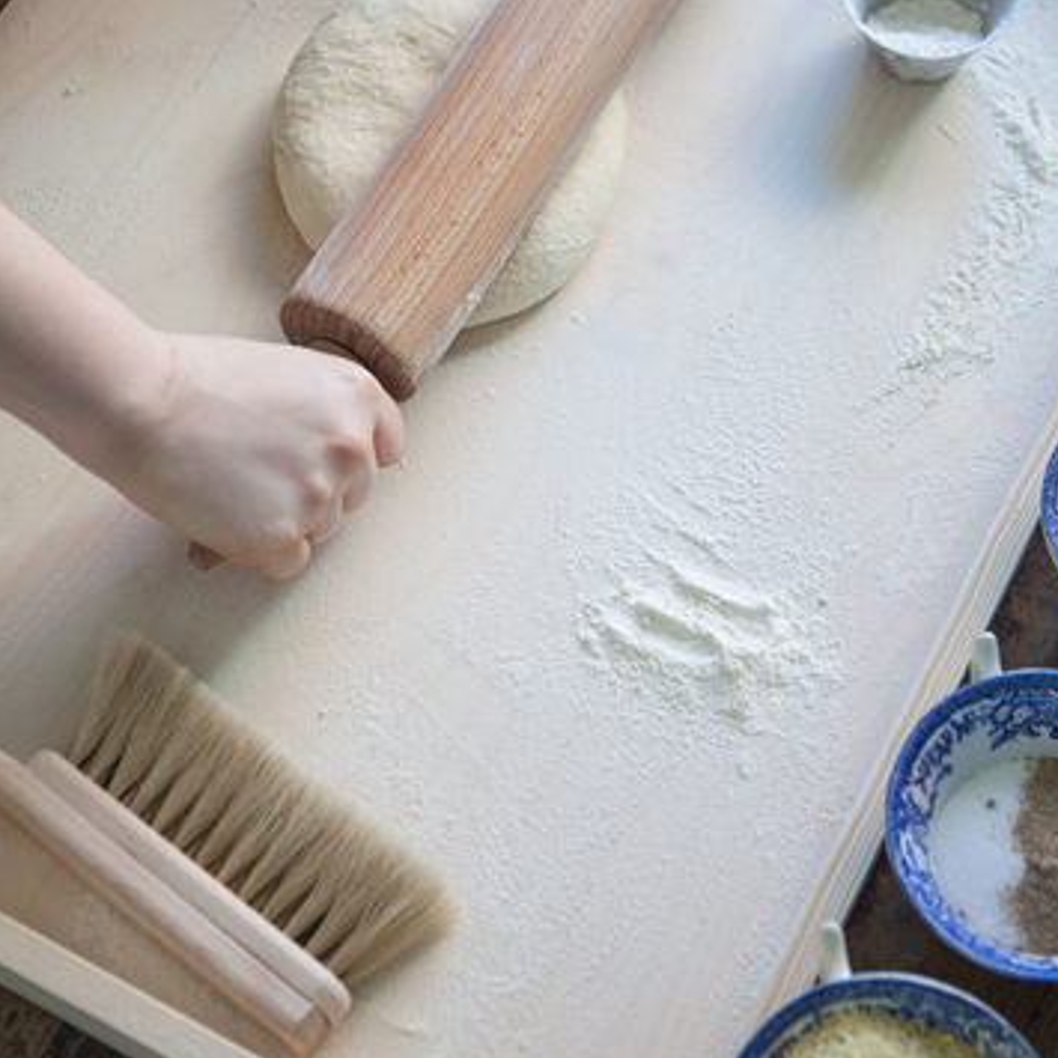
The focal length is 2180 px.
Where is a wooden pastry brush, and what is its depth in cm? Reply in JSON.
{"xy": [254, 815], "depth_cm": 81.7}
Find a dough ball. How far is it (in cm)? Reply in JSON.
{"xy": [382, 99], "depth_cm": 93.2}
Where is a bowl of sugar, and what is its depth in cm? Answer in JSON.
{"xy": [1050, 824], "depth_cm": 78.7}
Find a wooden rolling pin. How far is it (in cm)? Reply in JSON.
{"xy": [502, 129], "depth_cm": 87.4}
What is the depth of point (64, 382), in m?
0.77
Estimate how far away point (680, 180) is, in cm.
96.1
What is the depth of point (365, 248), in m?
0.85
